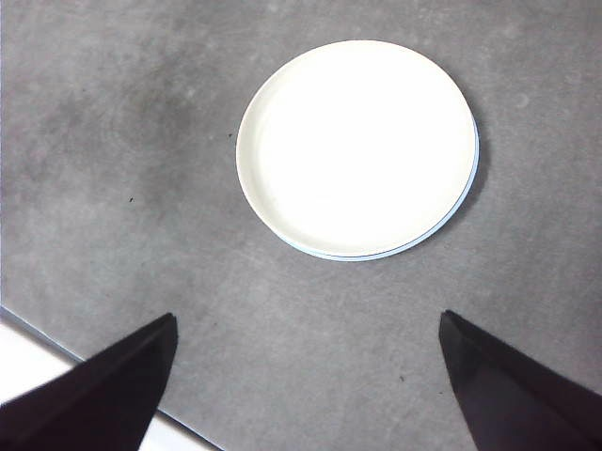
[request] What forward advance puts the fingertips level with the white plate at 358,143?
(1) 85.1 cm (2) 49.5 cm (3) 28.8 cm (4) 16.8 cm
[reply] (3)
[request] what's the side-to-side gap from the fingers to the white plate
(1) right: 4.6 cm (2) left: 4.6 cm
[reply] (1)
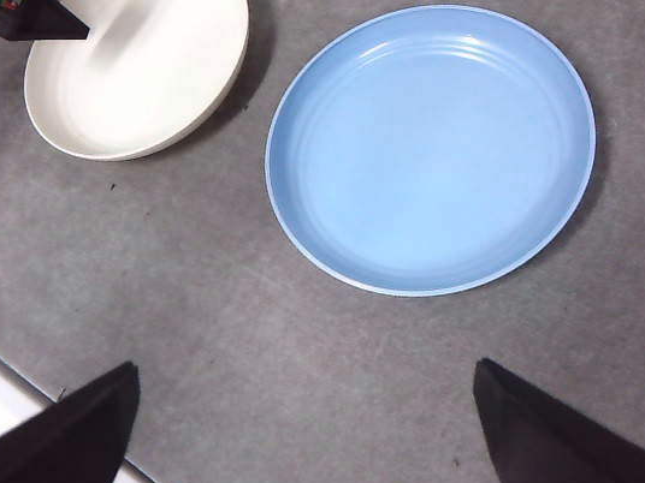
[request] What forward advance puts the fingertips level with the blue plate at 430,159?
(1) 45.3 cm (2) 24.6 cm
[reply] (2)
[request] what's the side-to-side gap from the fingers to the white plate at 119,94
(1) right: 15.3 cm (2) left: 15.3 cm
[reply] (2)
